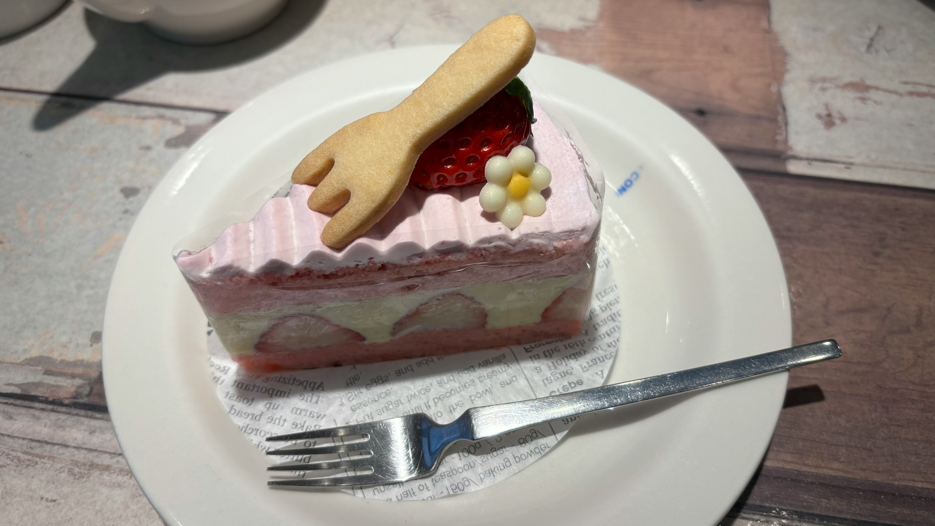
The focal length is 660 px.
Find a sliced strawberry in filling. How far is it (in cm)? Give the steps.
Position in the image: (304, 334)
Endpoints: (257, 341), (361, 334)
Apparent size = √((361 − 257)² + (341 − 334)²) = 104 px
Actual size ≈ 2.8 cm
Depth = focal length × actual size ÷ apparent size = 660 × 2.8 ÷ 104 = 17.8 cm
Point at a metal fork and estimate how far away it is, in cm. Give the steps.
Position in the image: (430, 438)
Endpoints: (271, 480), (837, 344)
Apparent size = √((837 − 271)² + (480 − 344)²) = 582 px
Actual size ≈ 14.4 cm
Depth = focal length × actual size ÷ apparent size = 660 × 14.4 ÷ 582 = 16.3 cm
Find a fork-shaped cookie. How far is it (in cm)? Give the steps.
Position in the image: (408, 131)
Endpoints: (320, 211), (527, 23)
Apparent size = √((527 − 320)² + (211 − 23)²) = 280 px
Actual size ≈ 6.3 cm
Depth = focal length × actual size ÷ apparent size = 660 × 6.3 ÷ 280 = 14.8 cm
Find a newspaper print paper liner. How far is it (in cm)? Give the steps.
Position in the image: (429, 398)
Endpoints: (236, 423), (609, 370)
Apparent size = √((609 − 236)² + (423 − 370)²) = 377 px
Actual size ≈ 10.3 cm
Depth = focal length × actual size ÷ apparent size = 660 × 10.3 ÷ 377 = 18.0 cm
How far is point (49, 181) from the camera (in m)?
0.231
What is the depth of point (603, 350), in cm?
18.5
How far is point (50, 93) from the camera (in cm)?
25.5
